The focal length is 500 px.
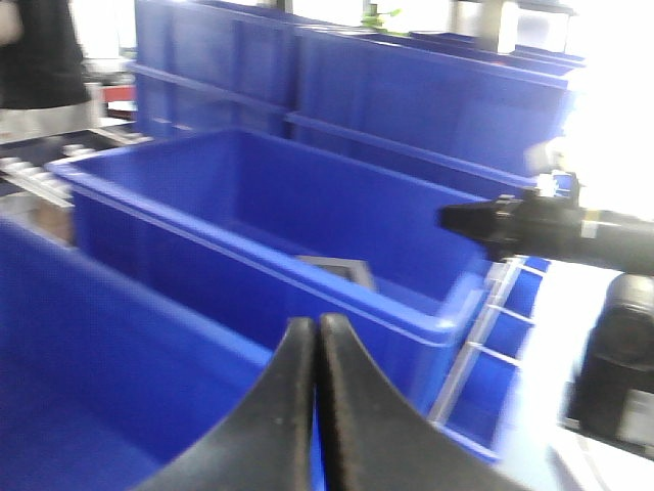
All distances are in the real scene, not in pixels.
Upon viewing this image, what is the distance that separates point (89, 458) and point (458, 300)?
1.108 feet

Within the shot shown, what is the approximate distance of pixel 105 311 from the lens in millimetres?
412

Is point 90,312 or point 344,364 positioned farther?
point 90,312

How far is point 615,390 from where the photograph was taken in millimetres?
466

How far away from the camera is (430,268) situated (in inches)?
29.06

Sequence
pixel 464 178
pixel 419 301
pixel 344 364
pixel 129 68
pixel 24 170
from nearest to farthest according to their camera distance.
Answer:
1. pixel 344 364
2. pixel 419 301
3. pixel 464 178
4. pixel 24 170
5. pixel 129 68

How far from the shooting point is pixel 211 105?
112.6 cm

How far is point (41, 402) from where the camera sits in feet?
1.566

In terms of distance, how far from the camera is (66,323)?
1.469 feet

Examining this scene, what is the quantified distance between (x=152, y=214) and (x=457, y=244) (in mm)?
412

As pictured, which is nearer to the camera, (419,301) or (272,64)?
(419,301)

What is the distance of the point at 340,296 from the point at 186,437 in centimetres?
16.5

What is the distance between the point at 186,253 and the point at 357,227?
1.096ft

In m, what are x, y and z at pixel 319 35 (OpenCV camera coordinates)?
(0.005, -0.340, 0.912)

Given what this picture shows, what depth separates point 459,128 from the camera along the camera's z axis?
0.826 metres

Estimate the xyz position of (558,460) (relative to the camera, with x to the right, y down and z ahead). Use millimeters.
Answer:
(239, 233, 510)

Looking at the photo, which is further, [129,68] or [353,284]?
[129,68]

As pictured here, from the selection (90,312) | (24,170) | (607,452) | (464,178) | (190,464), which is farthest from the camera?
(24,170)

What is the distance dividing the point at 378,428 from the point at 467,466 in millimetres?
14

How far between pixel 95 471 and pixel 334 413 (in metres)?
0.420

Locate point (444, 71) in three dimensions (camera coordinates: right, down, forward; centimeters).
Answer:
(20.2, -24.5, 81.2)

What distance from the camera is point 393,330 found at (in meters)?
0.407

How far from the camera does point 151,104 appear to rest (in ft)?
4.008
